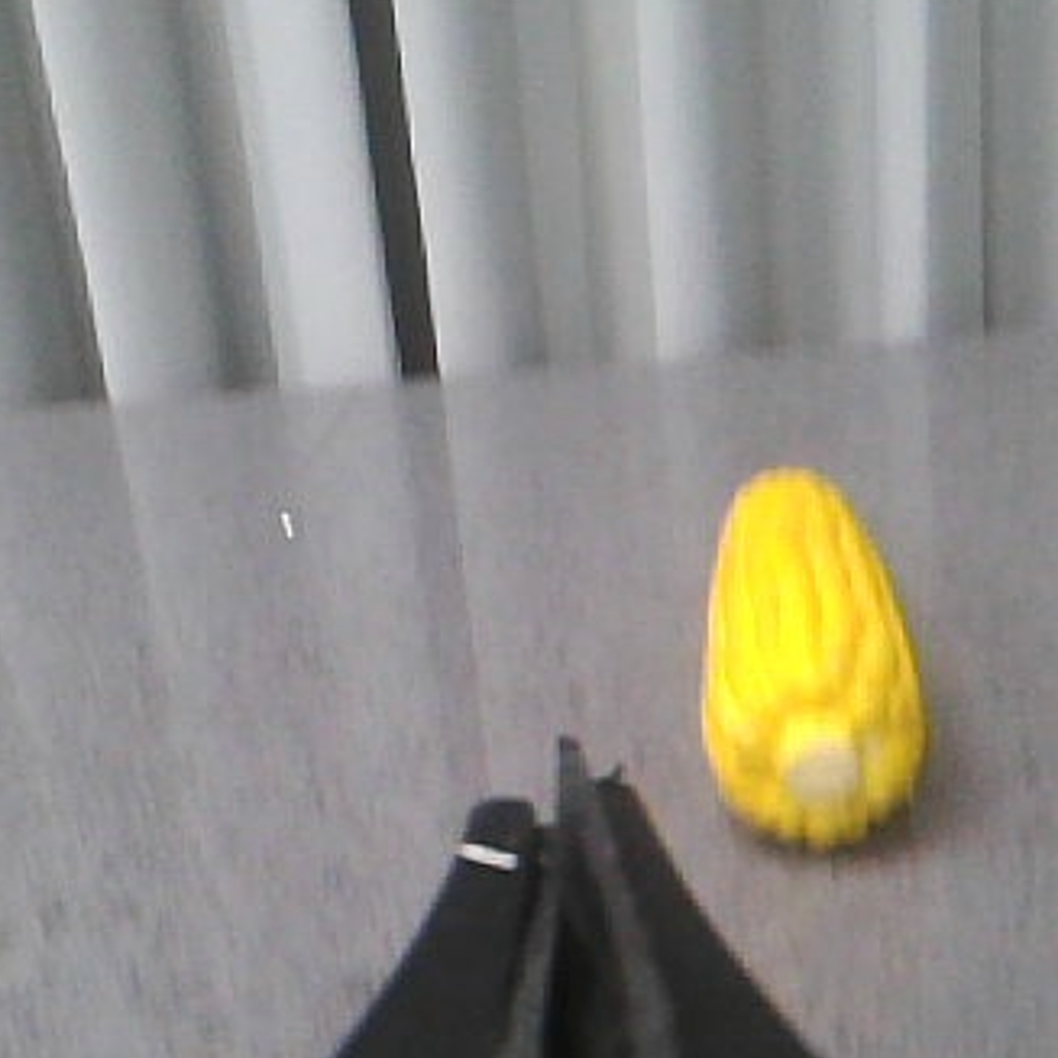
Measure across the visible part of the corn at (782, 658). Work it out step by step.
True size: about 4.8 cm
Opposite edges: (706, 658), (914, 658)
Size in the image = 914 - 706 = 208 px
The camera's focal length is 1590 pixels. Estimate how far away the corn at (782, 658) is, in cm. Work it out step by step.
Distance = focal length * true size / size in the image = 1590 * 4.8 / 208 = 36.7 cm
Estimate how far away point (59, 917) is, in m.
0.365
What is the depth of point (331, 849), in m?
0.382
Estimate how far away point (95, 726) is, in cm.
45.7
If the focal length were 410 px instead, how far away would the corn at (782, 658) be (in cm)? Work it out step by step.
Distance = focal length * true size / size in the image = 410 * 4.8 / 208 = 9.5 cm
